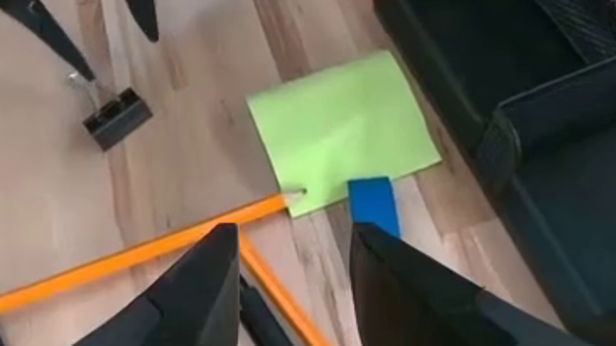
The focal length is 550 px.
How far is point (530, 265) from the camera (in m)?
0.231
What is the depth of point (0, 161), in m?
0.295
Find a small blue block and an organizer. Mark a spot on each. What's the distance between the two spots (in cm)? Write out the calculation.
Small blue block: at (372, 205), depth: about 24.7 cm
Organizer: at (601, 88), depth: about 22.5 cm
Gap across the image: about 10.4 cm
Depth gap = 24.7 - 22.5 = 2.2 cm
Distance = sqrt(gap across the image^2 + depth gap^2) = sqrt(10.4^2 + 2.2^2) = 10.6 cm
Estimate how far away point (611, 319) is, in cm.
18.8
